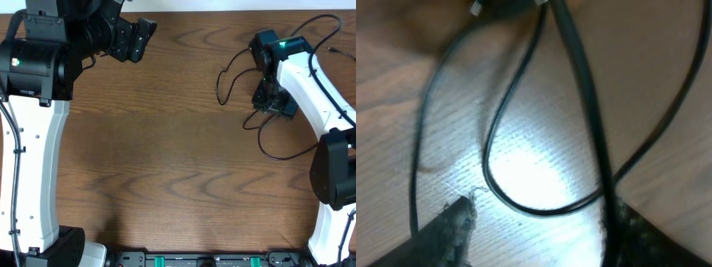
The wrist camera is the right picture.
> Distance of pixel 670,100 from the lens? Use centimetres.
19.3cm
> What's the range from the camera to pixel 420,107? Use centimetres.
15.4cm
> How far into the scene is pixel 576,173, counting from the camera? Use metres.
0.201m
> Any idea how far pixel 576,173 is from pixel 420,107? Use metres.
0.128m
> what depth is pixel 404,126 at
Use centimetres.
15.6cm
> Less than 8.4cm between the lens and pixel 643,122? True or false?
false
